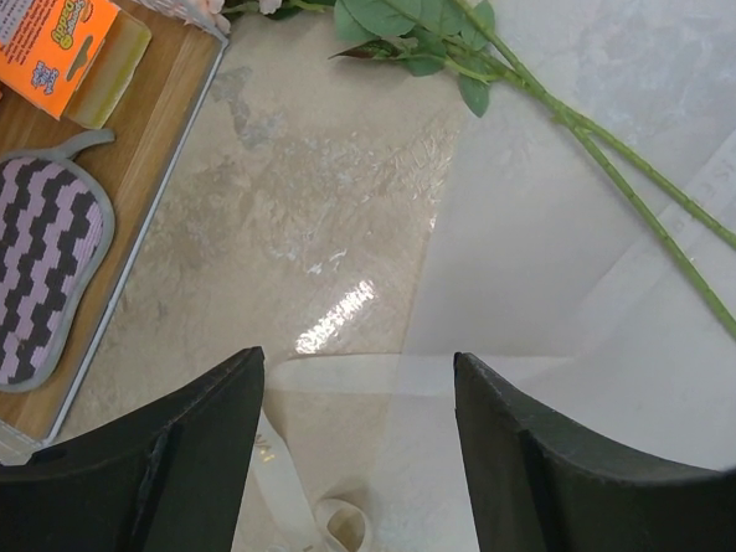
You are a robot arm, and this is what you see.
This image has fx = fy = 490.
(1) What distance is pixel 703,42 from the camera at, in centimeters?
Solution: 26.7 cm
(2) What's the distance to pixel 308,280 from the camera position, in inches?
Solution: 12.1 in
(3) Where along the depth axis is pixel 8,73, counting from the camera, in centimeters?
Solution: 27.3 cm
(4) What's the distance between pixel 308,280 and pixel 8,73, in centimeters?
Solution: 20.1 cm
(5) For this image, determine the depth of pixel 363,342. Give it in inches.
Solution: 11.9 in
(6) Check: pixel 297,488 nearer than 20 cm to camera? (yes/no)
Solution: no
